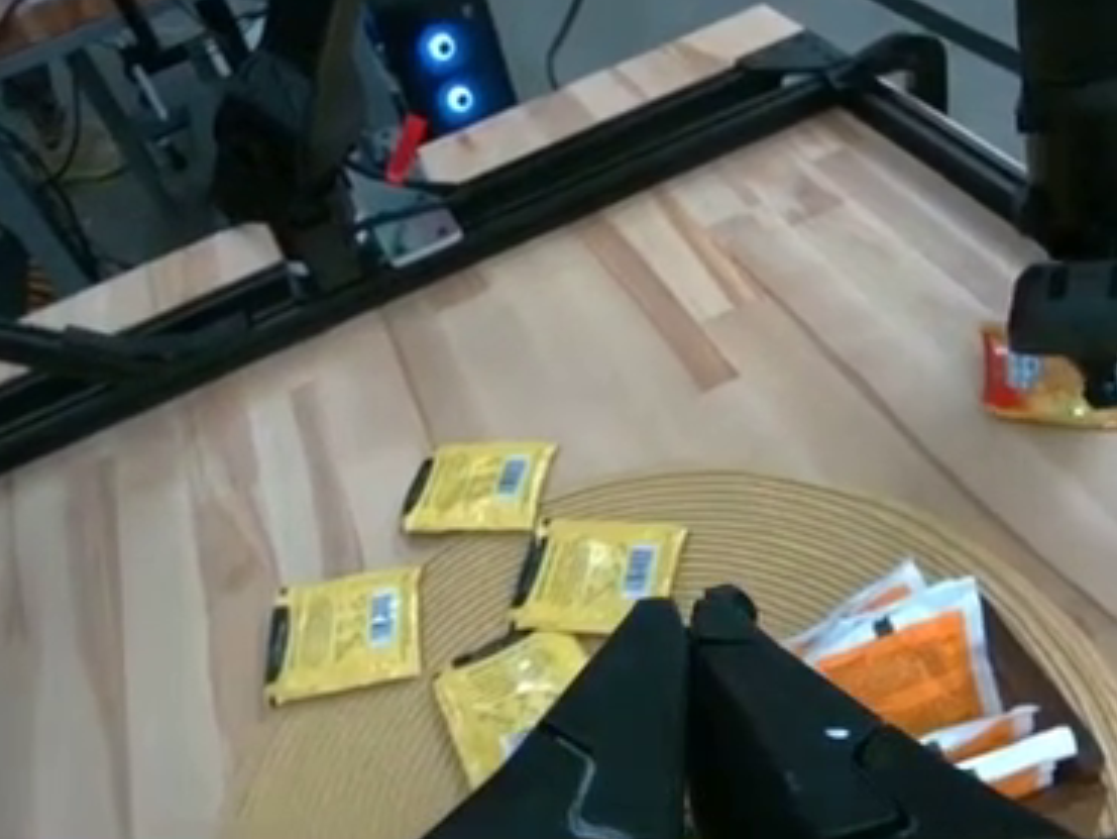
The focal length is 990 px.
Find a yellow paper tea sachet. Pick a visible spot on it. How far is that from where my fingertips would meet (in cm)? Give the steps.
Where the fingertips would meet: at (698, 651), depth ≈ 10.9 cm
Yellow paper tea sachet: at (343, 646), depth ≈ 46.3 cm
Forward = object depth − fingertip depth = 46.3 − 10.9 = 35.4 cm
Right of the fingertips ≈ -13.1 cm
Down from the fingertips ≈ 5.8 cm
Distance = √(forward² + right² + down²) = √(35.4² + (-13.1)² + 5.8²) = 38.2 cm
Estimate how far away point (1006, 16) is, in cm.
241.4
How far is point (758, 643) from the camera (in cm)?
9.3
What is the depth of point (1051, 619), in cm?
39.4
